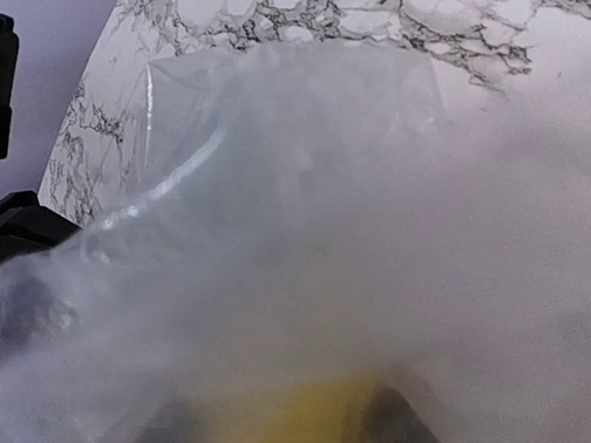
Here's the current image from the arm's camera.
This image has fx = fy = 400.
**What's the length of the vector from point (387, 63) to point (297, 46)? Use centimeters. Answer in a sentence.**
The real-world distance between point (387, 63) and point (297, 46) is approximately 5.4 cm.

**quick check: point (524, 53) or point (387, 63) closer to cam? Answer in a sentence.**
Comparing point (524, 53) with point (387, 63), the nearer to the camera is point (524, 53).

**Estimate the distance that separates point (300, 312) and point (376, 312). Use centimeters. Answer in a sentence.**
The segment joining point (300, 312) and point (376, 312) has a length of 3.0 cm.

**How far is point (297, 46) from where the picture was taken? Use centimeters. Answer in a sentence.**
Measured from the camera, point (297, 46) is 18.6 cm away.

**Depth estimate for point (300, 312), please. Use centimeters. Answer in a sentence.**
Point (300, 312) appears at a camera distance of 15.0 cm.

